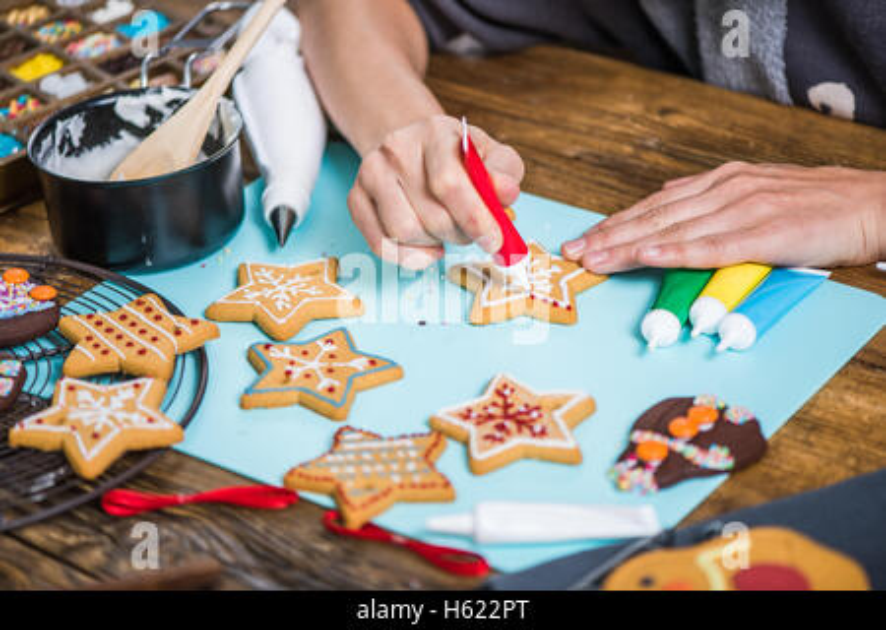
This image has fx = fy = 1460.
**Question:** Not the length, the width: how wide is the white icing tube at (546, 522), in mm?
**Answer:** 17 millimetres

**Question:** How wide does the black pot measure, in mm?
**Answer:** 114 millimetres

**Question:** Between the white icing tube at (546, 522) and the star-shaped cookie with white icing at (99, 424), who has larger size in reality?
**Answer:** the white icing tube

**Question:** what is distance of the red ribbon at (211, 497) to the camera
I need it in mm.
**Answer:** 681 millimetres

